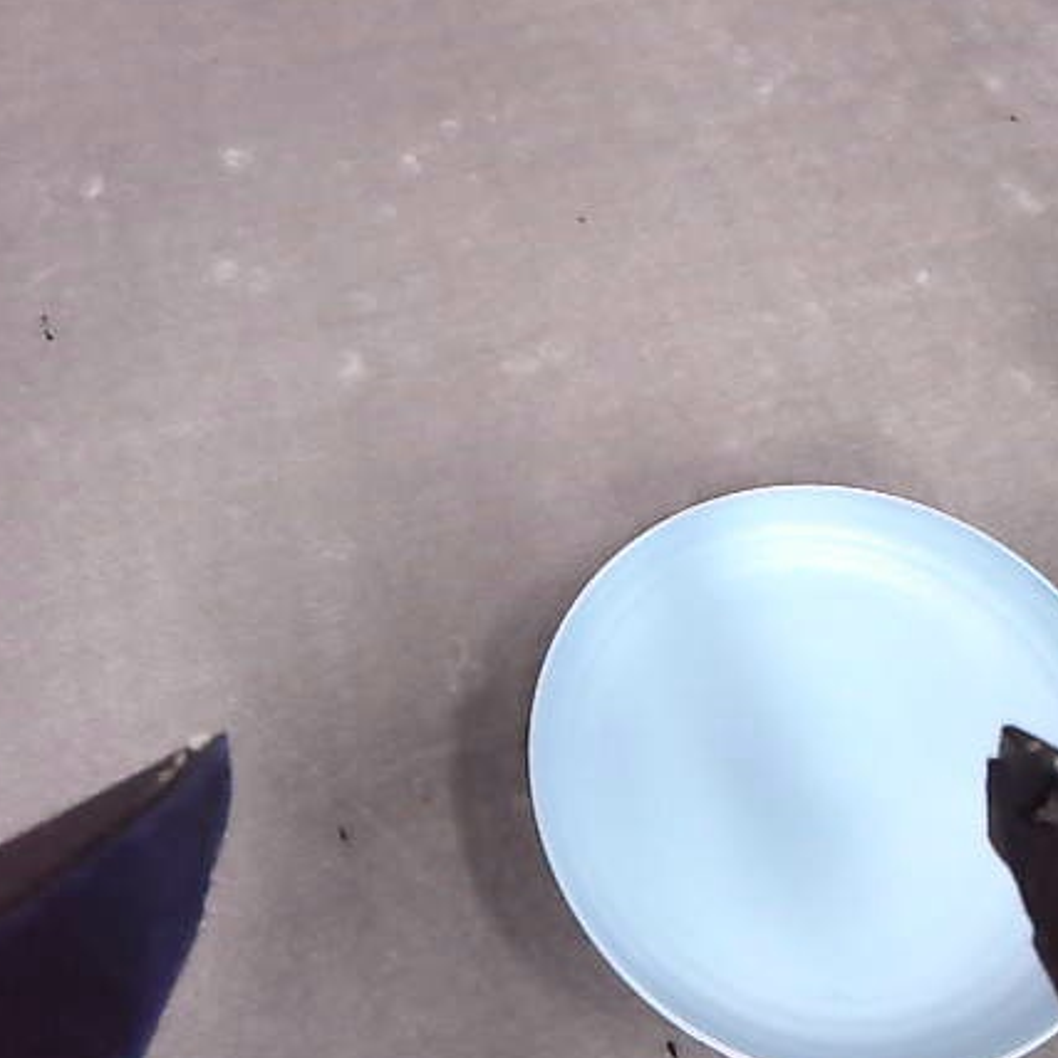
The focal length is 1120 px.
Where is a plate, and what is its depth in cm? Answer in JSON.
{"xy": [779, 690], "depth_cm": 40.0}
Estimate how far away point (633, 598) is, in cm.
40.4
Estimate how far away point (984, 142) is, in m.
0.567
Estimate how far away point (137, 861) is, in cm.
10.6
